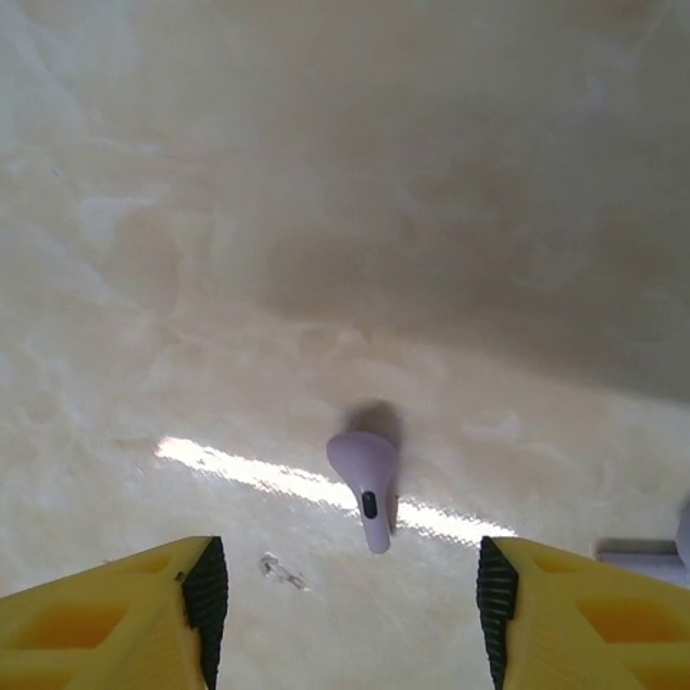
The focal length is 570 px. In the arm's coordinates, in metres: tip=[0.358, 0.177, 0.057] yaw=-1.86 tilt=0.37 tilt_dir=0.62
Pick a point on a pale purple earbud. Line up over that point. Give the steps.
Pale purple earbud: at (364, 459)
Spot straight below the gripper: (402, 466)
Error right in the image ≈ -0.008 m
Error up in the image ≈ 0.002 m
Image right, in the arm's axes = (cos(yaw), sin(yaw)) = (cos(-1.86), sin(-1.86)) = (-0.285, -0.958)
Image up, in the arm's axes = (-sin(yaw), cos(yaw)) = (0.958, -0.285)
Move = error right * image right + error up * image up = -0.008 * (-0.285, -0.958) + 0.002 * (0.958, -0.285) = (0.004, 0.007) m
Target = tip + move = (0.358, 0.177) + (0.004, 0.007) = (0.362, 0.184) m
Distance to move = sqrt(0.004^2 + 0.007^2) = 0.008 m
Already lined up (within 0.02 m)? 0.008 < 0.02, so yes
